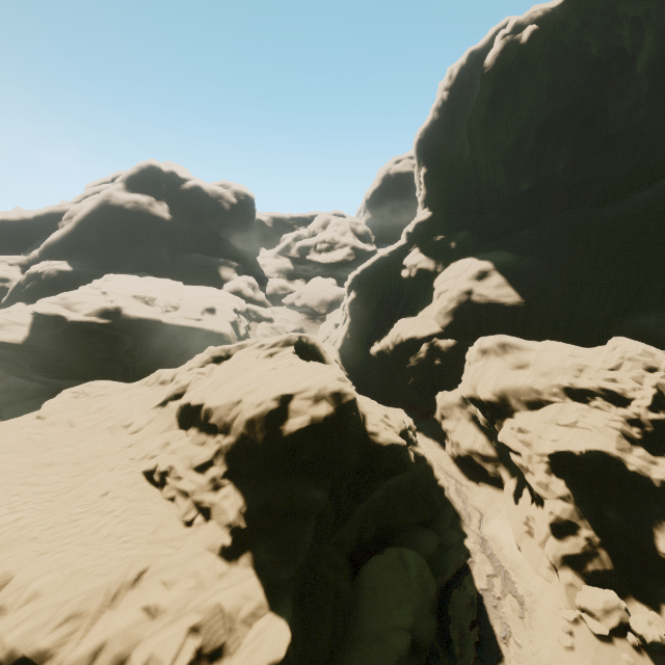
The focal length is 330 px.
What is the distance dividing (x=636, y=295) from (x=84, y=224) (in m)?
91.1

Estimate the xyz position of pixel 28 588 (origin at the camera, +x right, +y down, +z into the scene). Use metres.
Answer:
(-8.63, 7.28, 9.45)

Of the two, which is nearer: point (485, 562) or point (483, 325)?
point (485, 562)

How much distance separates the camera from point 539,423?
63.7 ft

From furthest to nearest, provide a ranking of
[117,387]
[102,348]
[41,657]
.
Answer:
[102,348], [117,387], [41,657]

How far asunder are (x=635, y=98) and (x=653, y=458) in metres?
36.1

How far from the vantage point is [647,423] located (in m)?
17.5

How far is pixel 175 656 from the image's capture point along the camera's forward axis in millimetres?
8562

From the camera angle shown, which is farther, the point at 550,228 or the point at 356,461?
the point at 550,228

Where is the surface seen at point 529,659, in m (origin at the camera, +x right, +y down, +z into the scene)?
(7.96, 13.21, 13.45)

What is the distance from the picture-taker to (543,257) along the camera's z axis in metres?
33.0

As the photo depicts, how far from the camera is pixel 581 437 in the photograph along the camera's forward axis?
1761 cm

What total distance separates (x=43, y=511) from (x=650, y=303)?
135 feet

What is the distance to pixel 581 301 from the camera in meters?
29.4

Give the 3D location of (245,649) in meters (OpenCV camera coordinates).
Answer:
(-2.34, 8.56, 8.97)

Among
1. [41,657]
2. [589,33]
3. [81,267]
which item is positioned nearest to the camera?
[41,657]

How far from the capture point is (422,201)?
4494 centimetres

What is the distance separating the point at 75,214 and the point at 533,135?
87.6 m

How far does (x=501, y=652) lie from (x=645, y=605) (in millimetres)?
6602

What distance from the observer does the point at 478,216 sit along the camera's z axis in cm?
4081

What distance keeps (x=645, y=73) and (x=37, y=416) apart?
5761 centimetres

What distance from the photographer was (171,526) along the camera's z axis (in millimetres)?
11648

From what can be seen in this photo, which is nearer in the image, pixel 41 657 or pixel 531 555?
pixel 41 657
